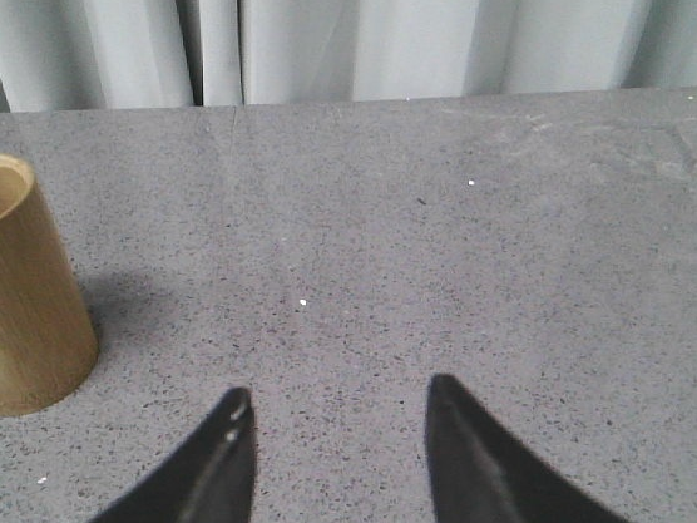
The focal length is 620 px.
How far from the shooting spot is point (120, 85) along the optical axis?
25.11 inches

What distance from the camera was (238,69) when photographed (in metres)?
0.631

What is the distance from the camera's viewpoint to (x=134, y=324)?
40.9 centimetres

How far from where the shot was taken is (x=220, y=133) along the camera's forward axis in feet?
1.972

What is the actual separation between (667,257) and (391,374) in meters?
0.237

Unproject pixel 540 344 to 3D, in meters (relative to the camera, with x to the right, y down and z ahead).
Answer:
(0.123, 0.053, 0.400)

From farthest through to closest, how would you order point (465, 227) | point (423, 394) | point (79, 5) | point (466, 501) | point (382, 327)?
point (79, 5) → point (465, 227) → point (382, 327) → point (423, 394) → point (466, 501)

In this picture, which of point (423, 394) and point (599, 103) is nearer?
point (423, 394)

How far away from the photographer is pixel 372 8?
0.632m

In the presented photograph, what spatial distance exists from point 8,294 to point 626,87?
66.4cm

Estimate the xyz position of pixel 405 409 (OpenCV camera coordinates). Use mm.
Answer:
(33, 86, 361)

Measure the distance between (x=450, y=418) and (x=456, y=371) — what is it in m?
0.295

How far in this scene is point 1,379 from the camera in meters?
0.330

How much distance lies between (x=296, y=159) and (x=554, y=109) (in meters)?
0.277

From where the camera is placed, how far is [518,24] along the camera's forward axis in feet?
2.138

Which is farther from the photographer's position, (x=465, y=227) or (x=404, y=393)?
(x=465, y=227)

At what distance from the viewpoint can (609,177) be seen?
0.547 meters

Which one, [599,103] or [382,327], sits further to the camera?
[599,103]

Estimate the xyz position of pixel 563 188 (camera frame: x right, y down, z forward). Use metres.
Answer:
(0.183, -0.062, 0.533)

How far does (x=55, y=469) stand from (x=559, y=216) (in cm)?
39.8

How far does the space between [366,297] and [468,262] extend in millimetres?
85

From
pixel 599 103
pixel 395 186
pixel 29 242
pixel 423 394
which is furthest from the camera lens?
pixel 599 103

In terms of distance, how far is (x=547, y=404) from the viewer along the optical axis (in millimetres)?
365
